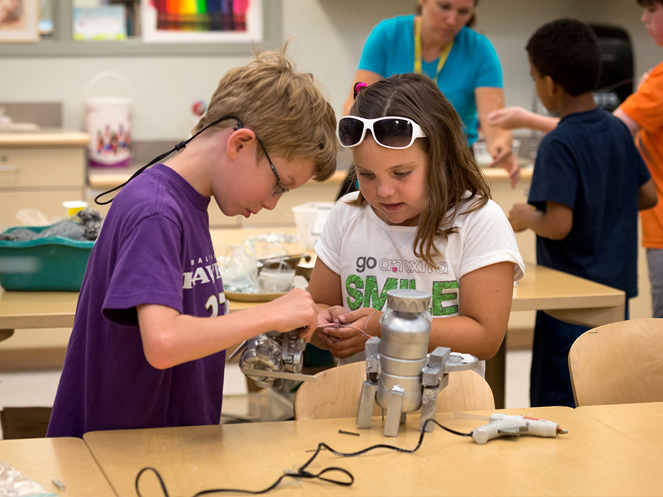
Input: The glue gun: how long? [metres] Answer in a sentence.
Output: I'd put the glue gun at 0.15 m.
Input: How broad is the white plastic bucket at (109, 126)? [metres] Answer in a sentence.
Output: That'd be about 0.18 m.
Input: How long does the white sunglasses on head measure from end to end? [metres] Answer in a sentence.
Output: I'd guess 0.16 m.
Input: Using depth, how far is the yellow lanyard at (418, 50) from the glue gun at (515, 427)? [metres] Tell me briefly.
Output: 1.46 m
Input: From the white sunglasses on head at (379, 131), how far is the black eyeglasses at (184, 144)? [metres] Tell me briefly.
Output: 0.36 m or so.
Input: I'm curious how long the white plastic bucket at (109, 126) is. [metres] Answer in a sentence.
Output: It comes to about 0.38 m.
